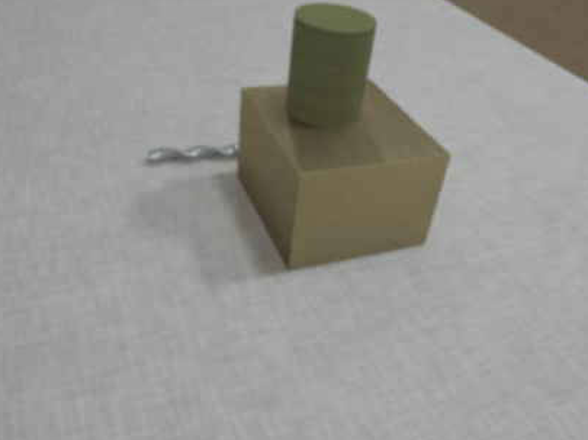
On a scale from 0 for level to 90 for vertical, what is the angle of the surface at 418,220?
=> 90 degrees
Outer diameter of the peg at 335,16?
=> 1.4 inches
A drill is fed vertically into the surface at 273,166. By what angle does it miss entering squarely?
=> 90 degrees
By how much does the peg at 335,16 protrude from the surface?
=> 1.8 inches
